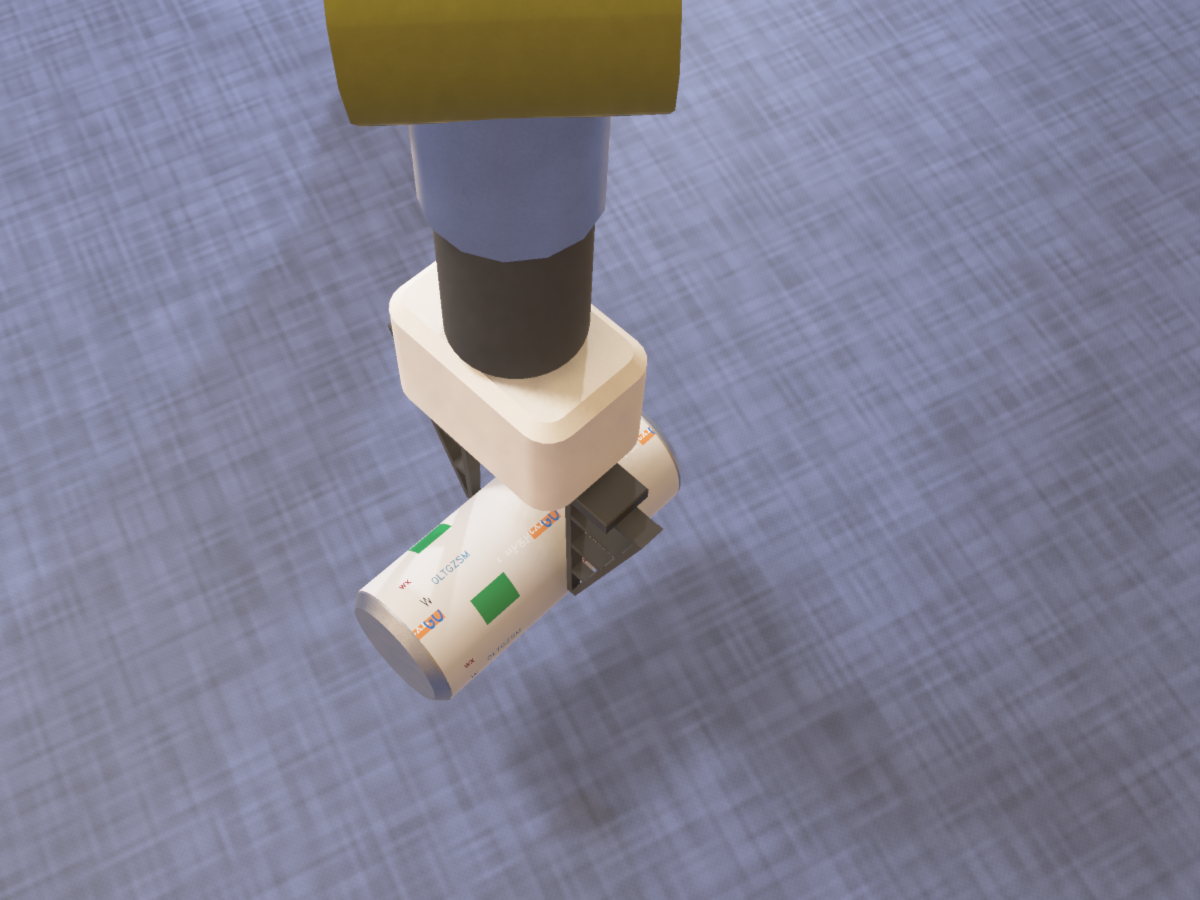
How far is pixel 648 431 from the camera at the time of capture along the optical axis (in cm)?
52.6

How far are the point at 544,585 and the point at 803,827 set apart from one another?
0.571 ft

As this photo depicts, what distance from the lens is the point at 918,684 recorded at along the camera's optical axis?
60.7 centimetres

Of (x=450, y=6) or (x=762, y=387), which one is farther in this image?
(x=762, y=387)

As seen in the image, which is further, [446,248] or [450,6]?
[446,248]

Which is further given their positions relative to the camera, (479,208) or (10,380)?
(10,380)

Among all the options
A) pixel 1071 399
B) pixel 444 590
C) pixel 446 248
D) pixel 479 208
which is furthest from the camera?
pixel 1071 399

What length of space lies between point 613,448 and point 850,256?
0.337m

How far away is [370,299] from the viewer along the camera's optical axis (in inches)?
27.64

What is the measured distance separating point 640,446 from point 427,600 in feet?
0.342

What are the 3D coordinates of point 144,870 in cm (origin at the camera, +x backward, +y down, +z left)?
(-57.1, 18.0, 19.5)

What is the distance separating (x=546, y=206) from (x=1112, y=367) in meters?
0.453

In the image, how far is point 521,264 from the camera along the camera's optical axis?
1.129ft

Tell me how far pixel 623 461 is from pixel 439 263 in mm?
173

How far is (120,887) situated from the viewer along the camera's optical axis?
1.862 feet

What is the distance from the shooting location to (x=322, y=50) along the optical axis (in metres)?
0.781

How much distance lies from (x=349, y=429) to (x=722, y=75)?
30.3 centimetres

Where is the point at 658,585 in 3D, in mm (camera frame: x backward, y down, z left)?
(-629, 64, -28)

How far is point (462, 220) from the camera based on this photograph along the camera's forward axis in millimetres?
329

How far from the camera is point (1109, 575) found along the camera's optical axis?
63.1 cm

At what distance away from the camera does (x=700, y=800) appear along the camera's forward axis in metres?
0.584

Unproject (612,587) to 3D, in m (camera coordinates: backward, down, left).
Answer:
(-0.629, 0.065, -0.006)

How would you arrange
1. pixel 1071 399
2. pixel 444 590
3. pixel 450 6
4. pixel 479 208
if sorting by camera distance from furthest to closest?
pixel 1071 399
pixel 444 590
pixel 479 208
pixel 450 6
